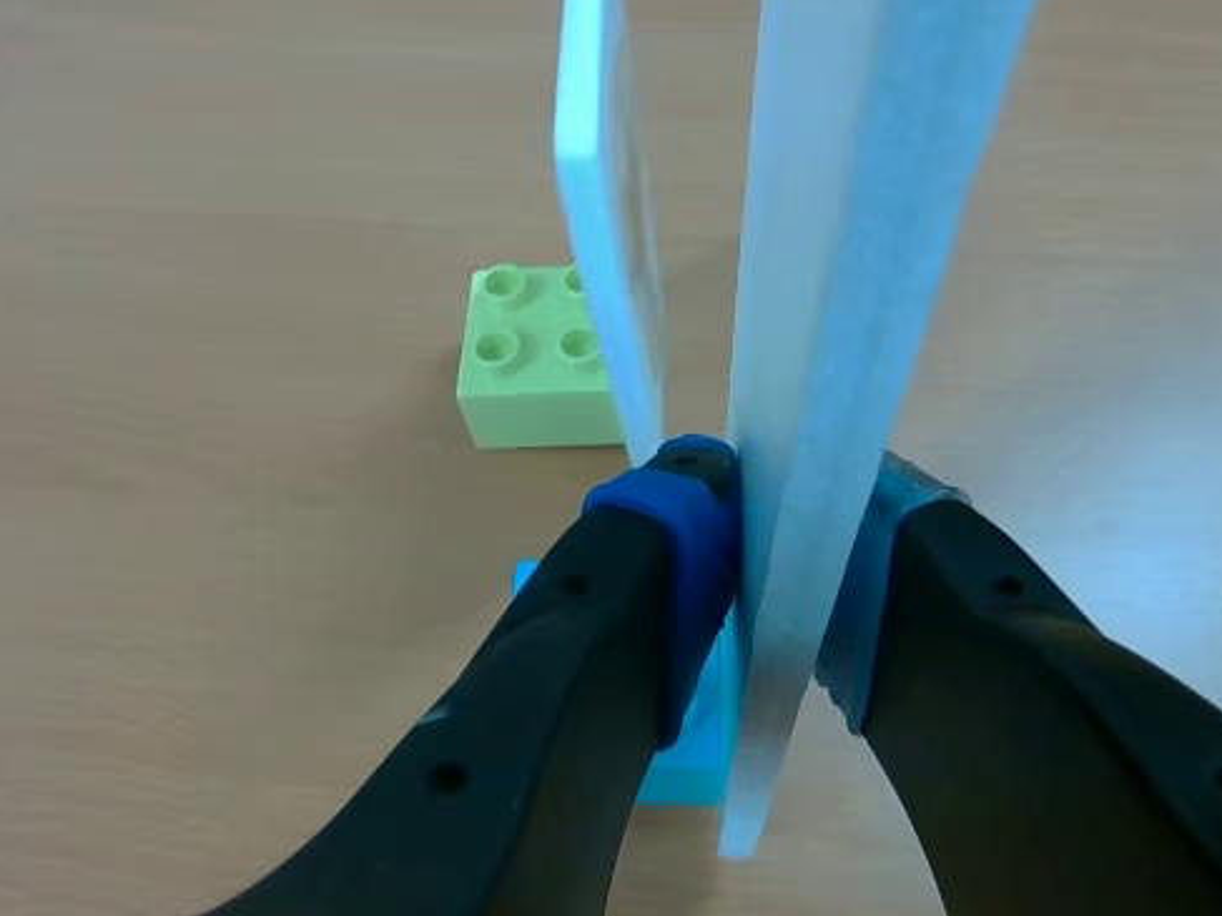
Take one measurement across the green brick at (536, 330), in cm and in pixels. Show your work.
True size ~ 3.5 cm
Edge pixels: (535, 268), (540, 444)
Size in pixels = sqrt((540 - 535)**2 + (444 - 268)**2) = 176 px
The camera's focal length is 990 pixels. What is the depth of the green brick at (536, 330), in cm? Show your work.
Distance from the camera = focal length * true size / size in pixels = 990 * 3.5 / 176 = 19.7 cm
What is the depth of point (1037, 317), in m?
0.219
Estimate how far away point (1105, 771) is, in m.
0.070
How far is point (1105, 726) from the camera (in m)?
0.071
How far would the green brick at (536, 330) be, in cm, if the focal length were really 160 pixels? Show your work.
Distance from the camera = focal length * true size / size in pixels = 160 * 3.5 / 176 = 3.2 cm
